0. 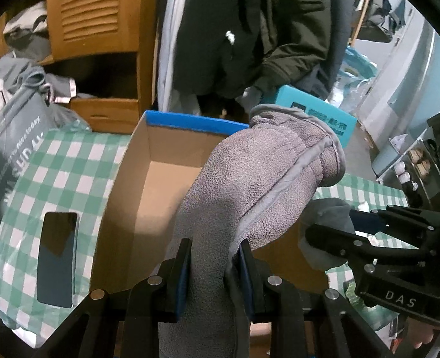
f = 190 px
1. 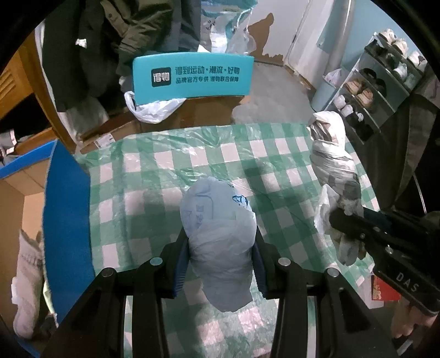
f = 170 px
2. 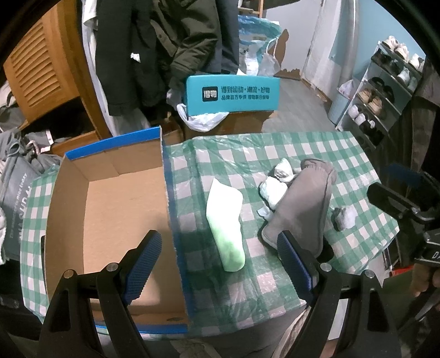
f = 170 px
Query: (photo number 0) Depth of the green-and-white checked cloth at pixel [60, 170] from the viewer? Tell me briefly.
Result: I'd estimate 28.0 centimeters.
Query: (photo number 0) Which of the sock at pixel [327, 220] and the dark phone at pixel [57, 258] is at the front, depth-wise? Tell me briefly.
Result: The sock is closer to the camera.
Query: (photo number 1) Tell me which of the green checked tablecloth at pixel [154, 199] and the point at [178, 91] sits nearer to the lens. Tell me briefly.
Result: The green checked tablecloth at pixel [154, 199] sits closer.
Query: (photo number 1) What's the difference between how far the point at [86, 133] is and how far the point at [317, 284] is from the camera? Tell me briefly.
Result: Looks like 47.3 centimeters.
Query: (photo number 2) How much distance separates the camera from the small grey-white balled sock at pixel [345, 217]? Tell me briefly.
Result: About 29.2 centimeters from the camera.
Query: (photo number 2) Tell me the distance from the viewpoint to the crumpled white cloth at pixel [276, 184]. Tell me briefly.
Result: Roughly 32.2 centimeters.
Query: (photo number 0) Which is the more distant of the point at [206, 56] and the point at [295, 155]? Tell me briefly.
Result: The farther one is the point at [206, 56].
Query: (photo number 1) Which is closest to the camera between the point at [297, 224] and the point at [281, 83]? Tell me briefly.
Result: The point at [297, 224] is nearer.
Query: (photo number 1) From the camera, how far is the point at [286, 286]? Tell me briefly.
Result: It's about 6.0 centimeters away.
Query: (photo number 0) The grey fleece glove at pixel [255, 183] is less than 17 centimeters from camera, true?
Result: Yes.
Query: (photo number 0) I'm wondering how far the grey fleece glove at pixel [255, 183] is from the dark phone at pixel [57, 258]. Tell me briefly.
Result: Somewhere around 31.1 centimeters.
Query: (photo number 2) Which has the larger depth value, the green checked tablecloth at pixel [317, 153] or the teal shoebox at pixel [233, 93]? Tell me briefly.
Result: That's the teal shoebox.
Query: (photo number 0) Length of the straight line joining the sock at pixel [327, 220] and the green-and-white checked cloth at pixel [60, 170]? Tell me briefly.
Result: 42.5 centimeters or so.
